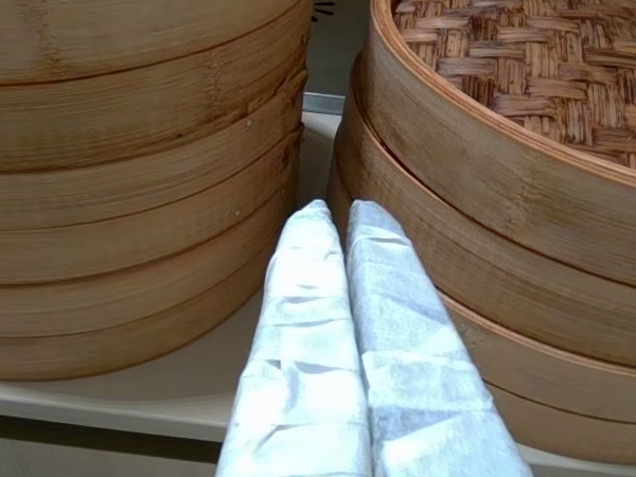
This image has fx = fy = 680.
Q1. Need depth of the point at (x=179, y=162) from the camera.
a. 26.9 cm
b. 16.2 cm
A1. a

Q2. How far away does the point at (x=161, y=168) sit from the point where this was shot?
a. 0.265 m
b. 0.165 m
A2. a

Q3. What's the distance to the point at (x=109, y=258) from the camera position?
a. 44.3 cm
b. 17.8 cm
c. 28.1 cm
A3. c

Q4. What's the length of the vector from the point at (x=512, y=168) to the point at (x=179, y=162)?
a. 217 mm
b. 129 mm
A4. b

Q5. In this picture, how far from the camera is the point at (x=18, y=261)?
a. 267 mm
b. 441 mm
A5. a

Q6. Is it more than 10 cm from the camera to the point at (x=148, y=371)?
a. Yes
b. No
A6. a

